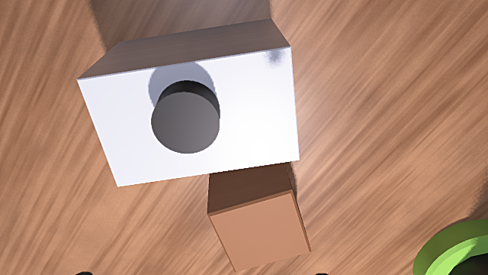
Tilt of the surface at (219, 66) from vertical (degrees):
90
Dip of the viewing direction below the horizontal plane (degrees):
62
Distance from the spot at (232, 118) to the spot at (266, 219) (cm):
7.8
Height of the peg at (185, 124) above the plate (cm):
1.4
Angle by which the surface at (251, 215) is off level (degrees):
0
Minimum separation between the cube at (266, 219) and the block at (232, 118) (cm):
3.0
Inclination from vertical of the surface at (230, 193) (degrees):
0
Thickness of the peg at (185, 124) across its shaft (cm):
2.7
